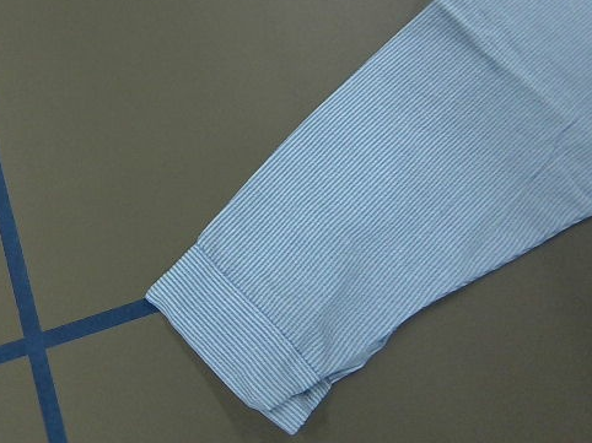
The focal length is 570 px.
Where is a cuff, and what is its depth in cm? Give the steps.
Location: (246, 350)
Opposite edges: (168, 271), (309, 414)
Span in pixels = √((309 − 168)² + (414 − 271)²) = 201 px
Actual span ≈ 11.4 cm
Depth = focal length × actual span ÷ span in pixels = 570 × 11.4 ÷ 201 = 32.3 cm
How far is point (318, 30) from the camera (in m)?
0.40
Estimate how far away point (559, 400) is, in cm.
34.5
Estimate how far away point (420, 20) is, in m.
0.41
